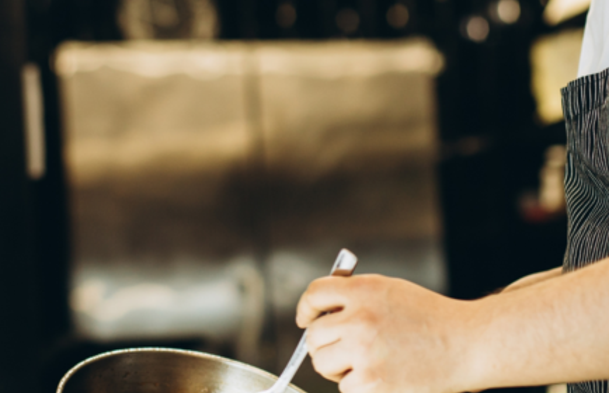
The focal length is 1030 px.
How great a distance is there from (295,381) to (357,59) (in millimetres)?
1466

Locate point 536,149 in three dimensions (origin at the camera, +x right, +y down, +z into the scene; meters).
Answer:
(1.03, -0.21, 4.58)

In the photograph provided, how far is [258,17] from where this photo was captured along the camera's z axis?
4.61 metres

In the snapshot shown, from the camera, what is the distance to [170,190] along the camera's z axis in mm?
4360

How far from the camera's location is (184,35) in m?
4.48

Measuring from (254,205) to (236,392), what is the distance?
130 inches

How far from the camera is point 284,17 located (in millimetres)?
4636

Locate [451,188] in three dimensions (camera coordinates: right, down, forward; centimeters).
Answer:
(69, -4, 486)

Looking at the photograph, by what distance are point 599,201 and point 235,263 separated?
3.34 m

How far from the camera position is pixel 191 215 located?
173 inches

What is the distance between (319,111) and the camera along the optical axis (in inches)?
181

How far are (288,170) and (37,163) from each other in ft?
4.54

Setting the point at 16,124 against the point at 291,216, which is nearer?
the point at 16,124

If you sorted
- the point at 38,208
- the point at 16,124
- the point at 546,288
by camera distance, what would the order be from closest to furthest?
1. the point at 546,288
2. the point at 16,124
3. the point at 38,208

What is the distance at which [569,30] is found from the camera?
12.8 feet

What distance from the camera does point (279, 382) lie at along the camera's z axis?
113cm

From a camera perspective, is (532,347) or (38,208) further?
(38,208)

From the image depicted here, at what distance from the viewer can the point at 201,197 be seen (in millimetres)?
4398

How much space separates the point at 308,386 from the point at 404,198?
1.03 m

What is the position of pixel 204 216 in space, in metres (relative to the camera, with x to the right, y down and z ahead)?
(-0.43, 0.09, 4.39)

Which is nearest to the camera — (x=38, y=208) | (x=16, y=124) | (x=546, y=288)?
(x=546, y=288)

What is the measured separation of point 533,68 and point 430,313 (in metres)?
3.54

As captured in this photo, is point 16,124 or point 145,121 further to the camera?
point 145,121
